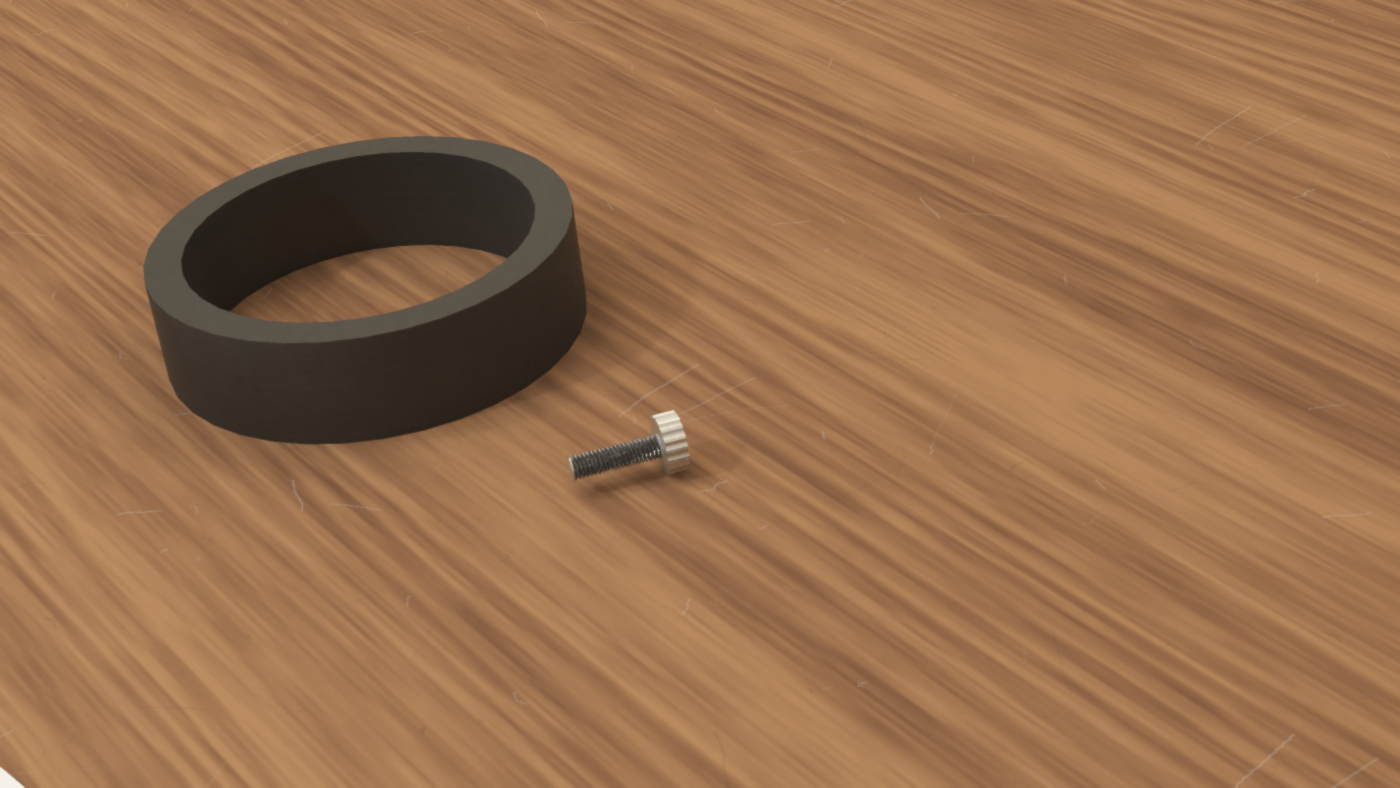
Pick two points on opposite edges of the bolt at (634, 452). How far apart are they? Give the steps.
Real size ≈ 2.3 cm
Opposite edges: (569, 469), (685, 439)
Size in pixels = √((685 − 569)² + (469 − 439)²) = 120 px
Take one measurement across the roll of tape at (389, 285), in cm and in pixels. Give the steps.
Real size ≈ 8.9 cm
Opposite edges: (157, 332), (578, 248)
Size in pixels = √((578 − 157)² + (332 − 248)²) = 429 px
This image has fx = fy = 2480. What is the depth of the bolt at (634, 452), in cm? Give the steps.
Depth = focal length × real size ÷ size in pixels = 2480 × 2.3 ÷ 120 = 47.5 cm
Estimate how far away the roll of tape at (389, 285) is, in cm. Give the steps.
Depth = focal length × real size ÷ size in pixels = 2480 × 8.9 ÷ 429 = 51.4 cm
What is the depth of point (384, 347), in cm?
49.3
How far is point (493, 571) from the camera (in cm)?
46.0
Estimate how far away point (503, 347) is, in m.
0.506
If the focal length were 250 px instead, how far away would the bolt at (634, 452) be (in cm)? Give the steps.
Depth = focal length × real size ÷ size in pixels = 250 × 2.3 ÷ 120 = 4.8 cm
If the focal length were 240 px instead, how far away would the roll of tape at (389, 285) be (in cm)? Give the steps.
Depth = focal length × real size ÷ size in pixels = 240 × 8.9 ÷ 429 = 5.0 cm
